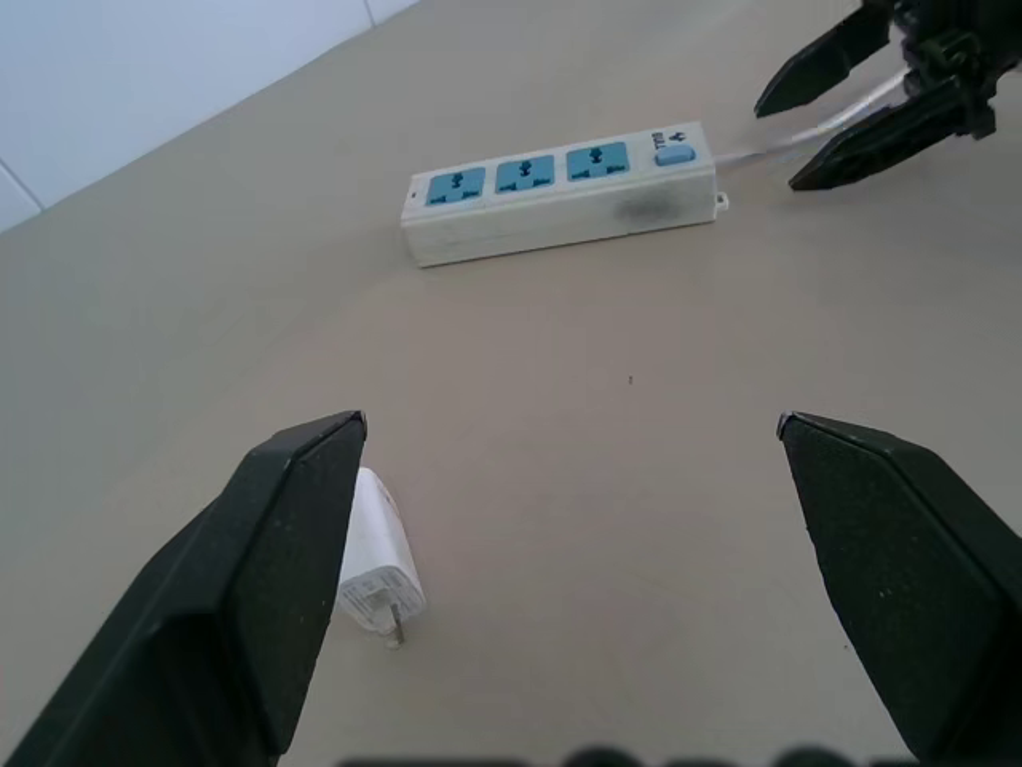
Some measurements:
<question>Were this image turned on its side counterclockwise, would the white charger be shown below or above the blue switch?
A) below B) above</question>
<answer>A) below</answer>
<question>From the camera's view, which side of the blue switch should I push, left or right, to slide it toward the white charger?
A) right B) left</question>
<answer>A) right</answer>
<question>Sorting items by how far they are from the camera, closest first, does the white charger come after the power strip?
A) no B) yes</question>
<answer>A) no</answer>
